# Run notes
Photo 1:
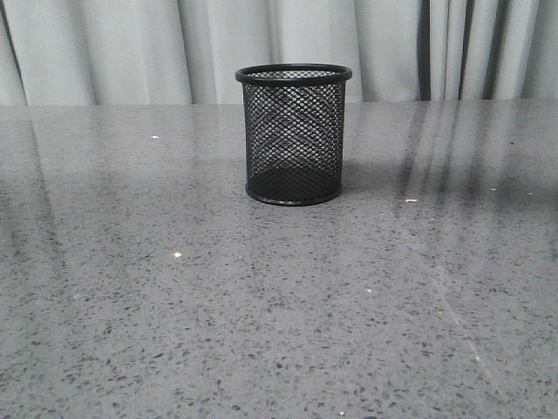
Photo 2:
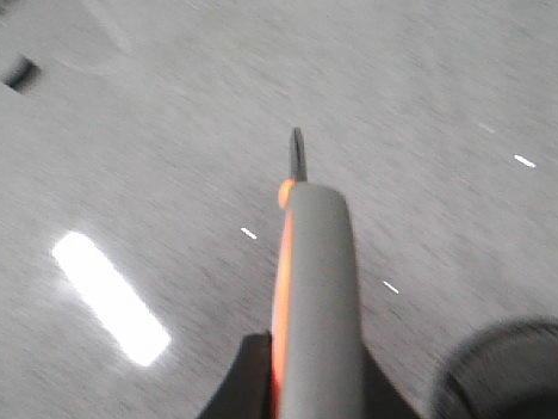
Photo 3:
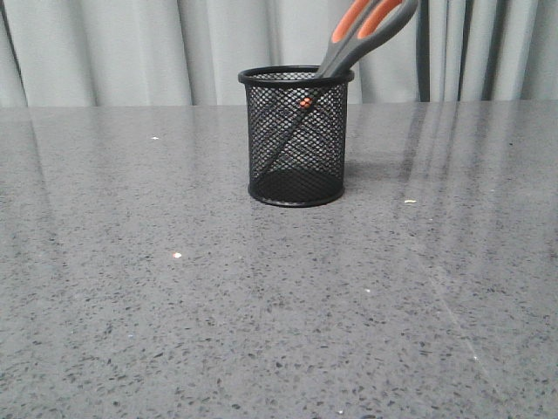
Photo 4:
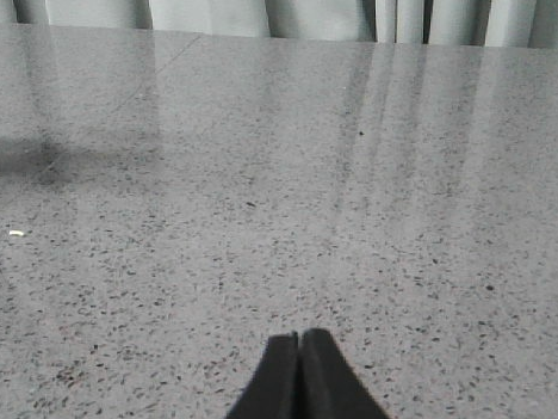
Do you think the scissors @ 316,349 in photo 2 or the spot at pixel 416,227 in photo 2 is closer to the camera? scissors @ 316,349 in photo 2
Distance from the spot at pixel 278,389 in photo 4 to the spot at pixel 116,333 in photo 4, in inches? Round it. 6
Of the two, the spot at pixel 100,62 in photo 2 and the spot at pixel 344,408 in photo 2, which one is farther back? spot at pixel 100,62 in photo 2
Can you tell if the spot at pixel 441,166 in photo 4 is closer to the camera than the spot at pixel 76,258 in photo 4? No
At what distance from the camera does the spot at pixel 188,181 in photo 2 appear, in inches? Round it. 22
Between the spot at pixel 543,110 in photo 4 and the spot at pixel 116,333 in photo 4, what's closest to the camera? spot at pixel 116,333 in photo 4
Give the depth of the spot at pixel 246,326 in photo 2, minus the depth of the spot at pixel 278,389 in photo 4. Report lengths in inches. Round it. 14
